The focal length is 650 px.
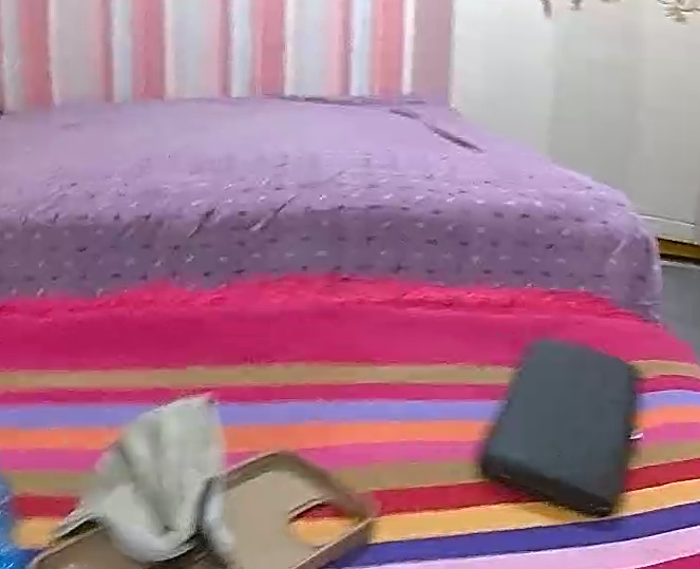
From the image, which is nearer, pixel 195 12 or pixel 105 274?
pixel 105 274

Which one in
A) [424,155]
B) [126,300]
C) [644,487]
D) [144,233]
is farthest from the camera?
[424,155]

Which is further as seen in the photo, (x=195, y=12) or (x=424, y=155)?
(x=195, y=12)

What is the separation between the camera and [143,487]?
0.844 feet

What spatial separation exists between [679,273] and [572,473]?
250.7 cm

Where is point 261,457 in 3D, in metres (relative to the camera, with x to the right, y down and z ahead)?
(-0.044, 0.085, 0.313)

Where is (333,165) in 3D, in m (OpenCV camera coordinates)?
(-0.026, -0.208, 1.124)

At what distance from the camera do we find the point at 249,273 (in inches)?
40.04

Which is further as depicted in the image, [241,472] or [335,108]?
[335,108]

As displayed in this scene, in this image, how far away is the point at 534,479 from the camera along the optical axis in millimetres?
306

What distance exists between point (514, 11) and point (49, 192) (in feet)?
6.15

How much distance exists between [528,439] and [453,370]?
88 mm

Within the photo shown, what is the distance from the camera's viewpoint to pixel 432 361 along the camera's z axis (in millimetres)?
414

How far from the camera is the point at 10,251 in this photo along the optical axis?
0.94 metres

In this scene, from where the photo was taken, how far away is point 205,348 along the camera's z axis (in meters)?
0.40

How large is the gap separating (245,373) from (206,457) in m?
0.12

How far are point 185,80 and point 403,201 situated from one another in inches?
81.01

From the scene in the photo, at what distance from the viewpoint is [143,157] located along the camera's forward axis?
1245mm

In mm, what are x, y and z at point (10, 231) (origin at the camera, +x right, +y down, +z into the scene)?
(-524, -102, 927)

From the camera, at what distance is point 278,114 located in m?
1.90

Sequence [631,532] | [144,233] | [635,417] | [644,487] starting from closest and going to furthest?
1. [631,532]
2. [644,487]
3. [635,417]
4. [144,233]

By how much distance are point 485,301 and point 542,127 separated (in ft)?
6.94

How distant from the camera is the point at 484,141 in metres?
1.56
